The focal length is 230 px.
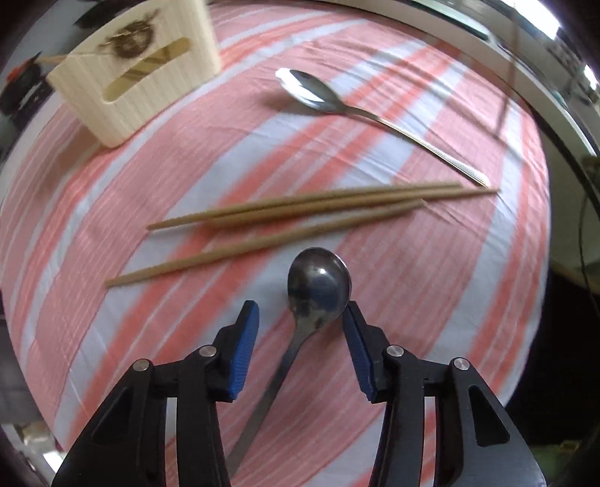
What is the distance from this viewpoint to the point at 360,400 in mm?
111

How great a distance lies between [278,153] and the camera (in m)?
0.159

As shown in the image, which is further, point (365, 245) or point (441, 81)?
point (441, 81)

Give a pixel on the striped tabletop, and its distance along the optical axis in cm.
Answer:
(413, 281), 13.1 cm

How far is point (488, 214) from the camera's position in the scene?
5.60 inches

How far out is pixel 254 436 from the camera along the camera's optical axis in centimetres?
10.4

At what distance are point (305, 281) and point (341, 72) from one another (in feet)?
0.741

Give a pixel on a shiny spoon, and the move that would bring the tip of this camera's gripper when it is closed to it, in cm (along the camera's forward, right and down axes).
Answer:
(319,94), offset (3.8, 1.9, -16.8)

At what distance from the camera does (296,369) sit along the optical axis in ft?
0.390

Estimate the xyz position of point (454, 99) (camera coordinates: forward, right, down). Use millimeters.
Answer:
(184, 184, -175)

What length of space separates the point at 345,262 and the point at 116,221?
0.595ft

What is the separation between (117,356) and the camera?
0.387 feet

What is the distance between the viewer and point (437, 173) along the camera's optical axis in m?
0.154

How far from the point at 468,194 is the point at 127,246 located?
0.271 metres

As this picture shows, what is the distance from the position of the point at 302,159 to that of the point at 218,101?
0.367ft

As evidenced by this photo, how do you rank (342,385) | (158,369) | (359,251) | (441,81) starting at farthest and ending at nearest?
1. (441,81)
2. (359,251)
3. (342,385)
4. (158,369)

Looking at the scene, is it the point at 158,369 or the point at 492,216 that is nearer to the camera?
the point at 158,369

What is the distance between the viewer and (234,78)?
0.191 meters

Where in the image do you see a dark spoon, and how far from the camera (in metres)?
(319, 289), 0.104 metres

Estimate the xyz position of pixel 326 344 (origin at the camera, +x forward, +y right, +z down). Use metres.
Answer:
(0.123, 0.016, 0.055)
